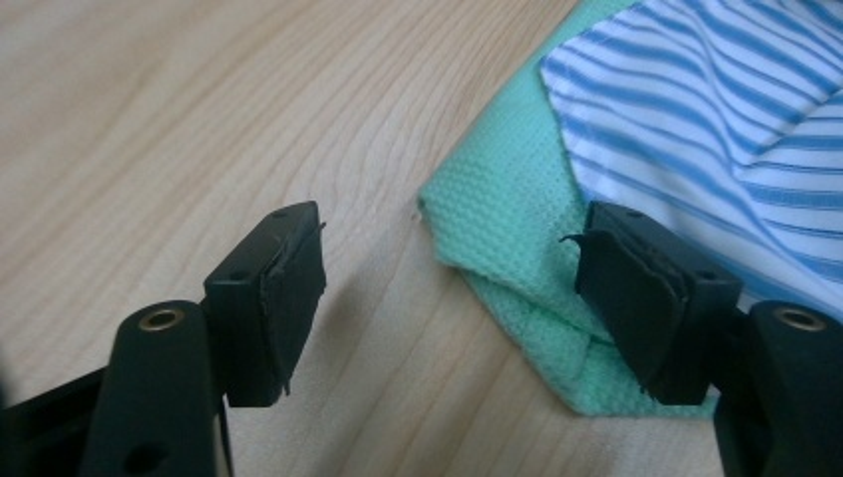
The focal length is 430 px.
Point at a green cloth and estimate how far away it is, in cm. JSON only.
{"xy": [502, 203], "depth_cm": 9.4}
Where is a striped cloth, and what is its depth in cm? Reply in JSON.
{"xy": [694, 94], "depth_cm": 11.5}
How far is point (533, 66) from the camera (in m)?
0.124
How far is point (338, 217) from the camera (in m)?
0.123
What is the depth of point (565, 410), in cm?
10.3
